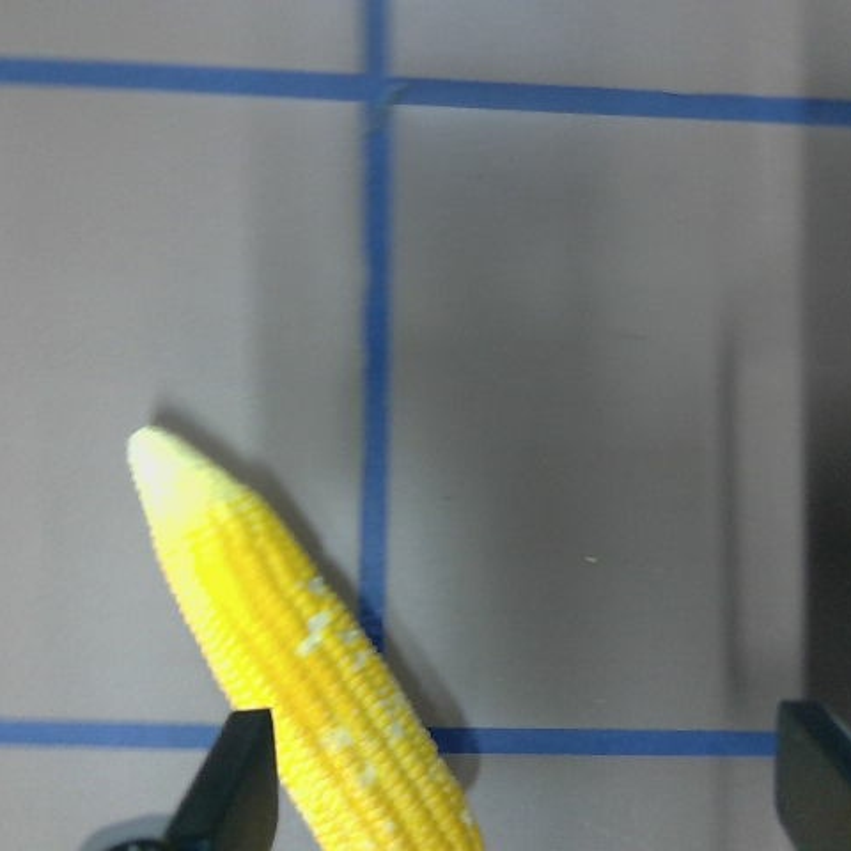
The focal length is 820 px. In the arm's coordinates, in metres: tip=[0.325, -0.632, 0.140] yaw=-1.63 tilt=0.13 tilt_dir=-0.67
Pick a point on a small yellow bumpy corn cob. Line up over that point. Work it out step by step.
Small yellow bumpy corn cob: pixel (302, 656)
Going straight down, the gripper lands at: (461, 580)
Offset right in the picture ≈ -0.058 m
Offset up in the picture ≈ -0.021 m
Picture right, in the arm's axes = (cos(yaw), sin(yaw)) = (cos(-1.63), sin(-1.63)) = (-0.059, -0.998)
Picture up, in the arm's axes = (-sin(yaw), cos(yaw)) = (0.998, -0.059)
Move = offset right × picture right + offset up × picture up = -0.058 × (-0.059, -0.998) + (-0.021) × (0.998, -0.059) = (-0.018, 0.059) m
Target = tip + move = (0.325, -0.632) + (-0.018, 0.059) = (0.307, -0.573) m
Length of the move = √((-0.018)² + 0.059²) = 0.062 m
Lined up already (within 0.02 m)? 0.062 ≥ 0.02, so no
